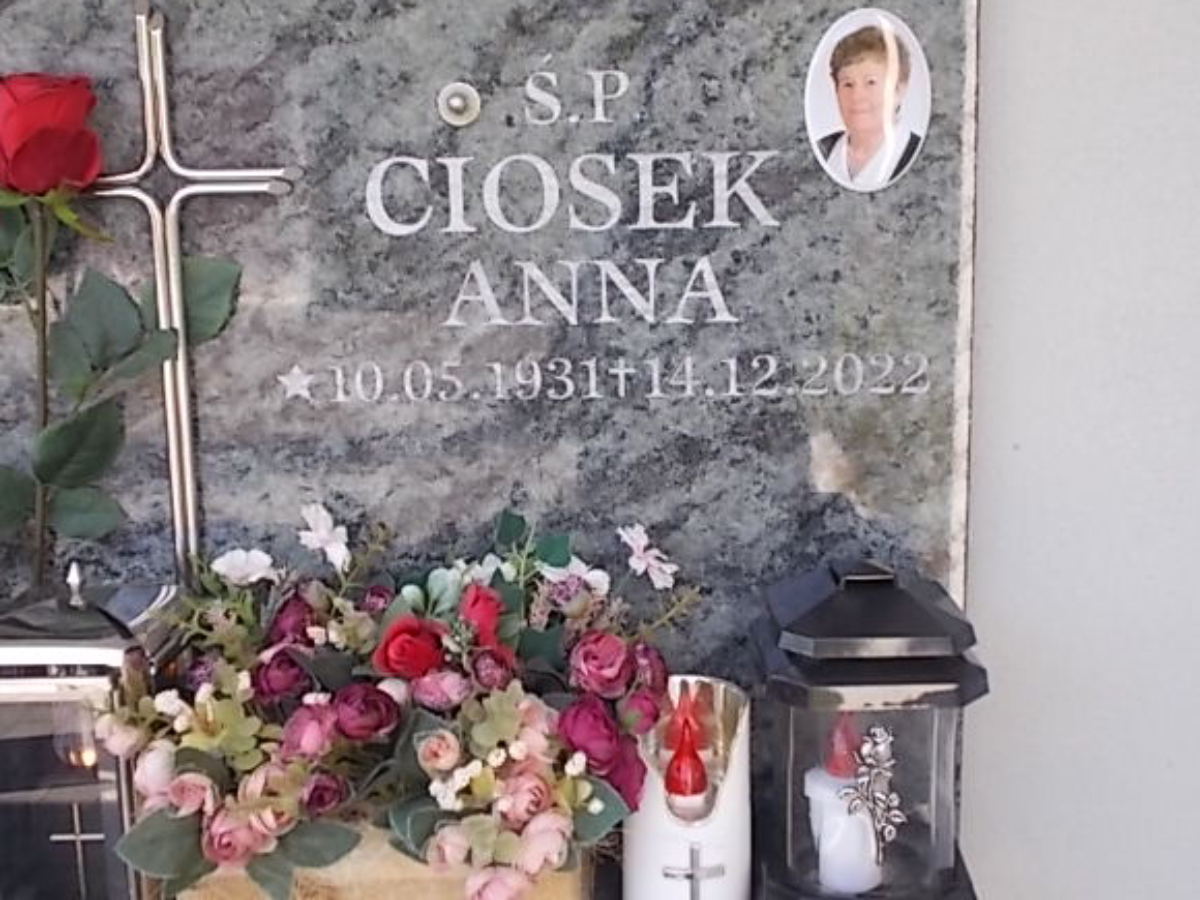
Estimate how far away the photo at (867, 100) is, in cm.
82.7
